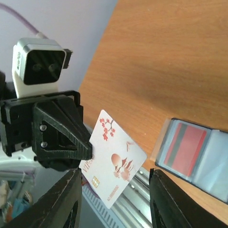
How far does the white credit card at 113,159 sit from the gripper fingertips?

2.4 inches

